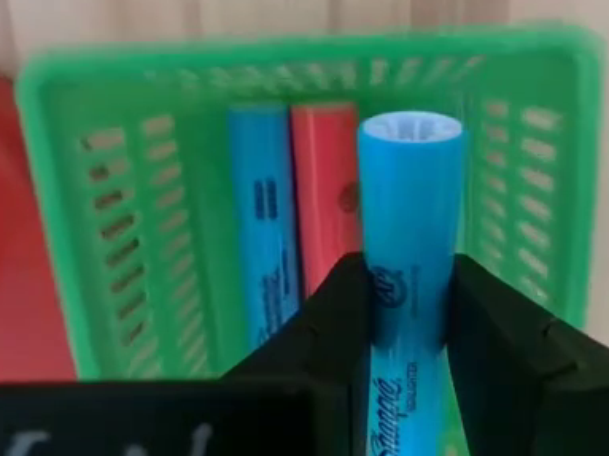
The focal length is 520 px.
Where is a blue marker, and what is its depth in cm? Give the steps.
Location: (258, 123)
Edge pixels: (240, 228), (295, 223)
Span in the image = √((295 − 240)² + (228 − 223)²) = 55 px
Physical span ≈ 1.6 cm
Depth = focal length × physical span / span in the image = 520 × 1.6 / 55 = 15.1 cm
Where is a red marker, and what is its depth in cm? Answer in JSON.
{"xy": [325, 124], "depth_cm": 13.9}
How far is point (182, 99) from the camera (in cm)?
13.8
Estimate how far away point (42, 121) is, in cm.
9.9
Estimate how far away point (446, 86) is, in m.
0.15
